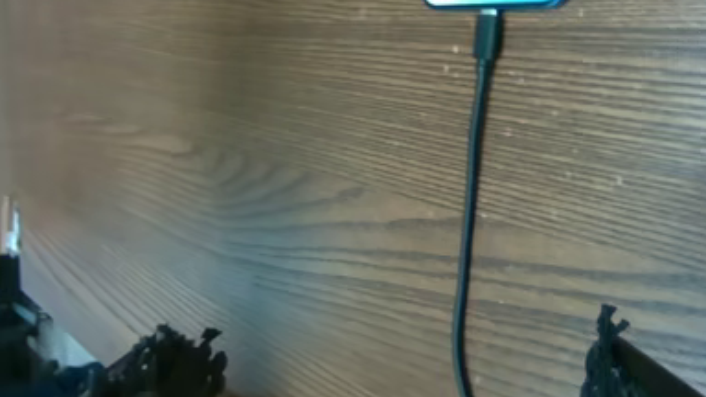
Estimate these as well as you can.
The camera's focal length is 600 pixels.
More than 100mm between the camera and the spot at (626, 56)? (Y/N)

Y

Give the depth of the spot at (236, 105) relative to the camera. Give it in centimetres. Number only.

42.4

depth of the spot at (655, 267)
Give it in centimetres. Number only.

22.8

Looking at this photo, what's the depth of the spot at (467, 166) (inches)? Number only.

11.2

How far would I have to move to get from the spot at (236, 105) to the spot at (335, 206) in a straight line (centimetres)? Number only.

11.9

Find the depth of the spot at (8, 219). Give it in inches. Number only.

32.6

